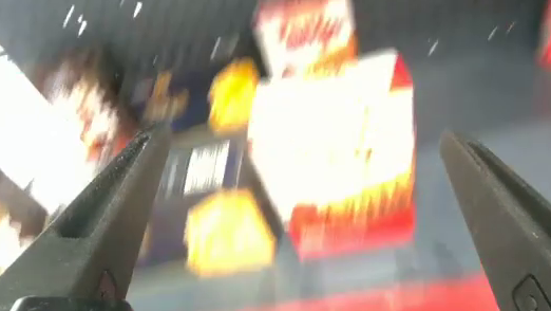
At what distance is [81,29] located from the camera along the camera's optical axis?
0.398m

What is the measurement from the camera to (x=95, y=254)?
0.222 ft

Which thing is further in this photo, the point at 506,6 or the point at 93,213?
the point at 506,6

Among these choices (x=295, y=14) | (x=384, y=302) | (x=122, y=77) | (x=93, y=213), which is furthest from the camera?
(x=122, y=77)

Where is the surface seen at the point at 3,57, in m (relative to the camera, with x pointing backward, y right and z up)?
(-0.418, -0.332, 0.120)

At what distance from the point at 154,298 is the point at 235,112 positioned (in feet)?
0.772

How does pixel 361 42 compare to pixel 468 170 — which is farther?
pixel 361 42

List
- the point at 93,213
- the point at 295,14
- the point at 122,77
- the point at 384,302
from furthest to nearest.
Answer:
the point at 122,77 > the point at 295,14 > the point at 384,302 > the point at 93,213

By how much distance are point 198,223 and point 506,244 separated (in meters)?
0.219

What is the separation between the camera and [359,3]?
1.329ft

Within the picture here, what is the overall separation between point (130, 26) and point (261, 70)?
16.1cm

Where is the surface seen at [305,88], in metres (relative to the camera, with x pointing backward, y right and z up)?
(-0.221, 0.019, 0.043)

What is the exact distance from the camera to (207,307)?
29.4 cm

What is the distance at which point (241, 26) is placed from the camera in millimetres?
414

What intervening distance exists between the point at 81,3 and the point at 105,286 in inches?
16.01

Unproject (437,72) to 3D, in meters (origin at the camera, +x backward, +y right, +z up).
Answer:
(-0.437, 0.207, 0.106)

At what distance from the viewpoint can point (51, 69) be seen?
38.2 centimetres

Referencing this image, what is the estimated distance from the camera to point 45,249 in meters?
0.067

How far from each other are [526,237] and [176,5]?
407 millimetres

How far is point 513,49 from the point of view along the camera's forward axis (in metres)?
0.429

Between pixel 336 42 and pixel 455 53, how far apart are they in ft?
0.599

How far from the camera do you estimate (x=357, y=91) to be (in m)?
0.204

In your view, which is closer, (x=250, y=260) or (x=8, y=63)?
(x=250, y=260)
